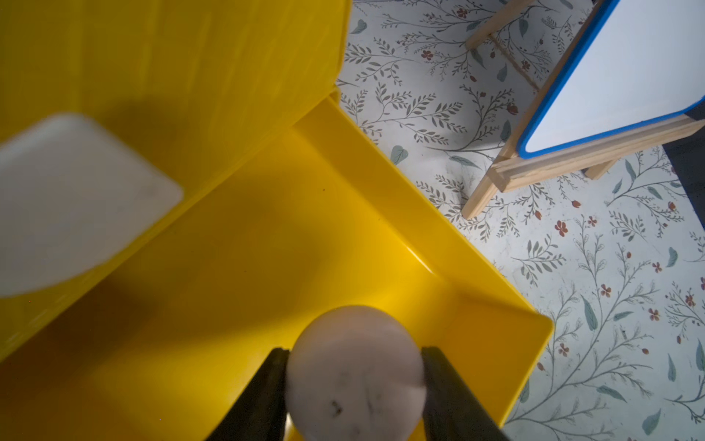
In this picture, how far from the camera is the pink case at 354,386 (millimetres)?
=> The camera is 71 mm from the pink case at 354,386.
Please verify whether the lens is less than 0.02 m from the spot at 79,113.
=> No
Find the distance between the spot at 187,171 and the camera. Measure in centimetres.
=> It's 7.5 cm away.
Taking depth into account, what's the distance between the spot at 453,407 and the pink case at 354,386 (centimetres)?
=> Estimated: 2.7 cm.
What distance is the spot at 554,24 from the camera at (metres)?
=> About 0.364 m from the camera.
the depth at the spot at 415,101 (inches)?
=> 11.7 in.
